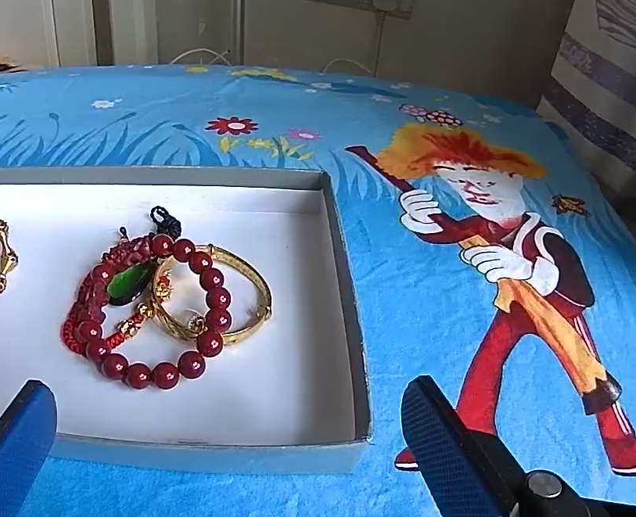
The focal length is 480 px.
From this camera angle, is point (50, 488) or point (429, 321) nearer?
point (50, 488)

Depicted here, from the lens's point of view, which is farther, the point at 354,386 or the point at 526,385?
the point at 526,385

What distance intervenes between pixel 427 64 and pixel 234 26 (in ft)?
1.078

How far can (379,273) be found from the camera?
0.916ft

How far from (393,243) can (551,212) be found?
159 millimetres

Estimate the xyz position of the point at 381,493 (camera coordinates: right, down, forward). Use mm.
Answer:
(29, 96, 182)

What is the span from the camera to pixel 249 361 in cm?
21.9

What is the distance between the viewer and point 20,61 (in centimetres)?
79.1

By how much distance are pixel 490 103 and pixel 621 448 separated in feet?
1.364

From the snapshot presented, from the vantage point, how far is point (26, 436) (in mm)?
84

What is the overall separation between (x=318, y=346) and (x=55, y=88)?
1.259ft

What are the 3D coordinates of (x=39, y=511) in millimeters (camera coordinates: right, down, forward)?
(-106, 103, 149)

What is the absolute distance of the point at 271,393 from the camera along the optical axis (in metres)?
0.209

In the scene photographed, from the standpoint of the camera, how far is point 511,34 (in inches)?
27.84

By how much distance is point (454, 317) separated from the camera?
26.1 cm

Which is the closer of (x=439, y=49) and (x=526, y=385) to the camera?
(x=526, y=385)

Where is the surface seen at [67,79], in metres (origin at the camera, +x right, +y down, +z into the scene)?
(-0.255, -0.191, 0.430)

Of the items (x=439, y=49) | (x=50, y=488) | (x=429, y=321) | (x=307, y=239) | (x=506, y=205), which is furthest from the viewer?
(x=439, y=49)

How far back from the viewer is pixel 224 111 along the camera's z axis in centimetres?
40.7

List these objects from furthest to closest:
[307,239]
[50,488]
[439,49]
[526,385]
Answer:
[439,49]
[307,239]
[526,385]
[50,488]

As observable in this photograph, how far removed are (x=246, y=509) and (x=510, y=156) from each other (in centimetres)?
37.9

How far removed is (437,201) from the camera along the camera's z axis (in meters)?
0.343

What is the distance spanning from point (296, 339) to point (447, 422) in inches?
5.61
